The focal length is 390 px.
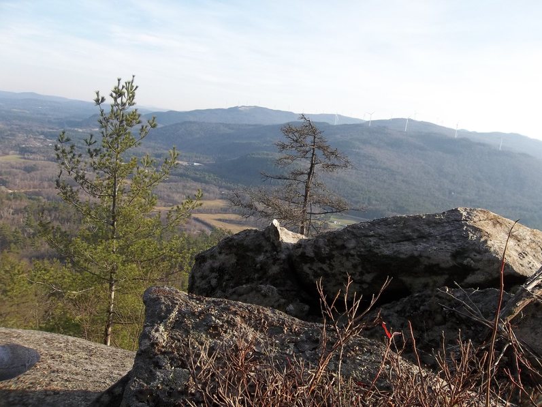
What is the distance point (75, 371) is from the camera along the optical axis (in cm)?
646

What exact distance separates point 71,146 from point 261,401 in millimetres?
11934

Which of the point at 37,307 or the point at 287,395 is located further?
the point at 37,307

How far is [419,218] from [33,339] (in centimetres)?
780

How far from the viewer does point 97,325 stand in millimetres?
14041

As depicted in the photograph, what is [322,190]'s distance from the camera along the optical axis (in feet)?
53.3

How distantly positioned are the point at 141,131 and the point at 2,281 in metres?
17.2

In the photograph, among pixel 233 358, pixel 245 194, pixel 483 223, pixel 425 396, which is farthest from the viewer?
pixel 245 194

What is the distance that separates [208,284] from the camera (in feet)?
23.6

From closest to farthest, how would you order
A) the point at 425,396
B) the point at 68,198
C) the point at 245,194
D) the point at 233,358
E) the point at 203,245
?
the point at 425,396, the point at 233,358, the point at 68,198, the point at 245,194, the point at 203,245

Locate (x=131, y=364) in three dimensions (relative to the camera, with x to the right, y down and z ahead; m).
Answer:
(-2.68, 3.09, 7.50)

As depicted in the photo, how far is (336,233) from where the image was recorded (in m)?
6.49

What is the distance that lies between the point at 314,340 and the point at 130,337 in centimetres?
1206

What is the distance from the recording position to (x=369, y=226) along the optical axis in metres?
6.53

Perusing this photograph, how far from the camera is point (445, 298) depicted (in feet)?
16.0

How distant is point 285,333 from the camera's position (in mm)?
3886

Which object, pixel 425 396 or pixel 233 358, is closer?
pixel 425 396

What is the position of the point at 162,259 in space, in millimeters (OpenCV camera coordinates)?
(-3776, 1944, 13569)

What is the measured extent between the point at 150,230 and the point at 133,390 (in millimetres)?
10646

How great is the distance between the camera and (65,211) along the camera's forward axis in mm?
71628

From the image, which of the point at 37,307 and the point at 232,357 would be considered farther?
the point at 37,307

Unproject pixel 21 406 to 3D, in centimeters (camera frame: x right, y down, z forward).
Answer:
(-323, 263, 505)

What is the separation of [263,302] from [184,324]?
251cm
